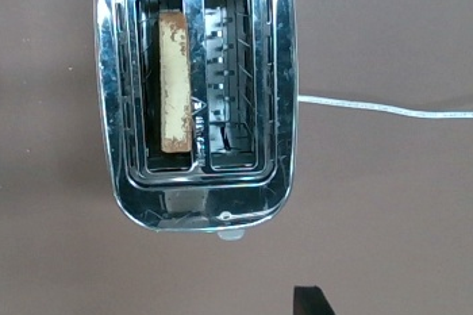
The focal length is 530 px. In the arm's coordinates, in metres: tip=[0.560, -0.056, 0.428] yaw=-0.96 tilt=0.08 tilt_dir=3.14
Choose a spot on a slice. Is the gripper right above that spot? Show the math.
Slice: at (172, 81)
Where the gripper would land: (171, 133)
Gap right in the image ≈ 0.000 m
Gap up in the image ≈ 0.037 m
Image right, in the arm's axes = (cos(yaw), sin(yaw)) = (cos(-0.96), sin(-0.96)) = (0.574, -0.819)
Image up, in the arm's axes = (-sin(yaw), cos(yaw)) = (0.819, 0.574)
Move = gap right × image right + gap up × image up = 0.000 × (0.574, -0.819) + 0.037 × (0.819, 0.574) = (0.030, 0.021) m
Goal = tip + move = (0.560, -0.056) + (0.030, 0.021) = (0.590, -0.035) m
Distance to move = √(0.030² + 0.021²) = 0.037 m
Lined up (within 0.02 m)? 0.037 ≥ 0.02, so no
